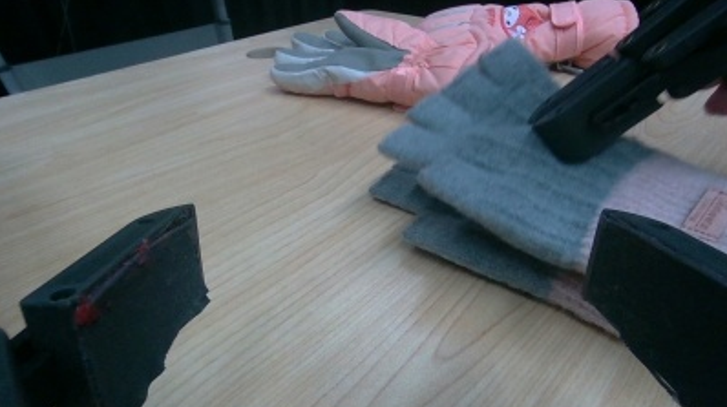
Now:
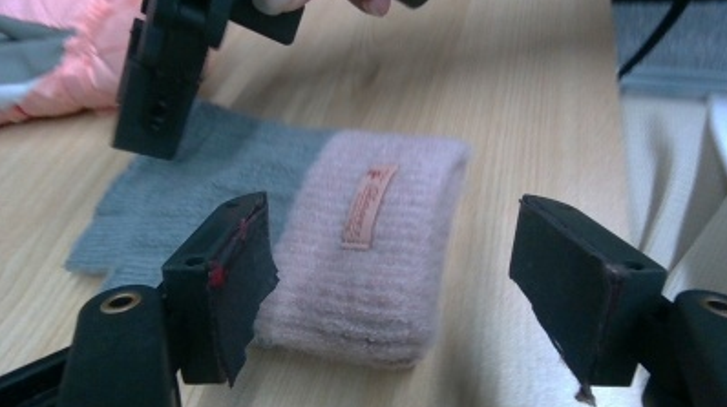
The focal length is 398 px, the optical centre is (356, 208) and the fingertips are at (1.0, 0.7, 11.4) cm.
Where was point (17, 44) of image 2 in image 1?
[367, 49]
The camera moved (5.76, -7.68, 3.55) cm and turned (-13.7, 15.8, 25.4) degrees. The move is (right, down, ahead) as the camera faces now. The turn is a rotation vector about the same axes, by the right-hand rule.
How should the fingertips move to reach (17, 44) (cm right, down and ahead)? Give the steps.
Same point in image 1: (367, 49)
Lens distortion: small
With the camera's turn undone = (367, 49) rotated by (13.7, -15.8, -25.4) degrees = (143, -47)
Parallax in x = 143 − 17 = 126 px
Pixels from centre = 143 − 356 = -213 px
Depth = (focal length × move right − pixels from centre × move ahead) / parallax = (398 × 5.76 − (-213) × 3.55) / 126 = (2292.48 − (-756.15)) / 126 = 3048.63 / 126 = 24.2 cm
Right of the camera ≈ -20.8 cm
Down from the camera ≈ -10.1 cm
From the fingertips = (right, down, depth) − fingertips = (-20.8, -10.1, 24.2) − (1.0, 0.7, 11.4) = (-21.8, -10.8, 12.8) cm
Is that point where the fingertips would close? no
